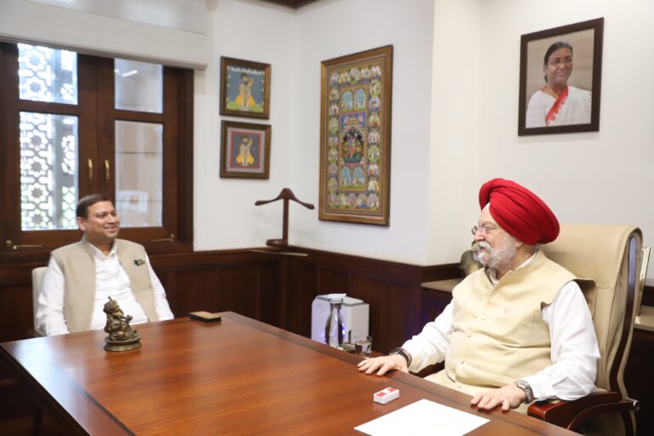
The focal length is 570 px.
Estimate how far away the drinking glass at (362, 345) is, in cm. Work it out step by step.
Edge pixels: (366, 336), (366, 357)
Real size ≈ 8.8 cm
Apparent size = 357 - 336 = 21 px
Depth = focal length * real size / apparent size = 570 * 8.8 / 21 = 238.9 cm
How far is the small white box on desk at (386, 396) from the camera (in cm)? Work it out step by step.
Edge pixels: (373, 401), (399, 390)
Real size ≈ 7.8 cm
Apparent size = sqrt((399 - 373)^2 + (401 - 390)^2) = 28 px
Depth = focal length * real size / apparent size = 570 * 7.8 / 28 = 158.8 cm
